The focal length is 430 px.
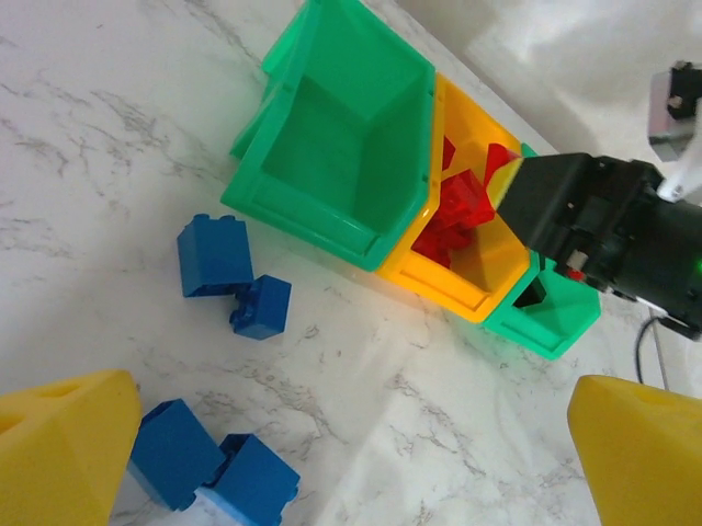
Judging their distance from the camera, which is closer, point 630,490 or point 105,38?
point 630,490

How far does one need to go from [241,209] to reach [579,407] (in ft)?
0.719

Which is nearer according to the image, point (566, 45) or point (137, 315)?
point (137, 315)

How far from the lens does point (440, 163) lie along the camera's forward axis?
31.8 cm

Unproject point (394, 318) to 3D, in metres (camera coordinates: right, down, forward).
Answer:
(0.037, 0.047, 0.355)

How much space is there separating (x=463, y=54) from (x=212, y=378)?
0.543m

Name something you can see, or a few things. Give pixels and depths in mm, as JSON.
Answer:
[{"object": "worktop", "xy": [384, 350], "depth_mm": 337}]

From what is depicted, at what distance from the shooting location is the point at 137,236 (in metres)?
0.249

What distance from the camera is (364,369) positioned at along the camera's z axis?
31.9 centimetres

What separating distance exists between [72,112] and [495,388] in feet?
1.307

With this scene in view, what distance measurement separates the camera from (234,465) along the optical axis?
8.37 inches

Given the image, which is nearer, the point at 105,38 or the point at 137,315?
the point at 137,315

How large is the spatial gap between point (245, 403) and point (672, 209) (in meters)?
0.255

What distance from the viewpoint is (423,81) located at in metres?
0.349

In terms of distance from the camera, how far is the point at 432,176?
0.308 metres

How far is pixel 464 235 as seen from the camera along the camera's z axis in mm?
404

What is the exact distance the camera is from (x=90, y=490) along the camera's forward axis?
8.0cm

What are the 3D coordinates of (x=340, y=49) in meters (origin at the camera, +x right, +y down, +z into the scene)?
(-0.007, -0.171, 0.346)
